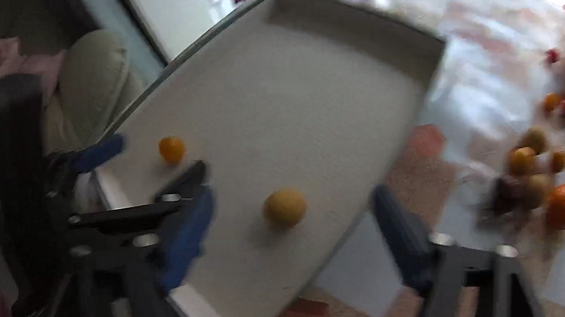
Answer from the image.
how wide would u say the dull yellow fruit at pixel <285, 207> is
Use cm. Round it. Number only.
3
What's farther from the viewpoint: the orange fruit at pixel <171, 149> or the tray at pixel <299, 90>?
tray
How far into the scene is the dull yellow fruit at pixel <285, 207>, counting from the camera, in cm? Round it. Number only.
14
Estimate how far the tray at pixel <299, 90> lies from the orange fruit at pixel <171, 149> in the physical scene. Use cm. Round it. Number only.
12
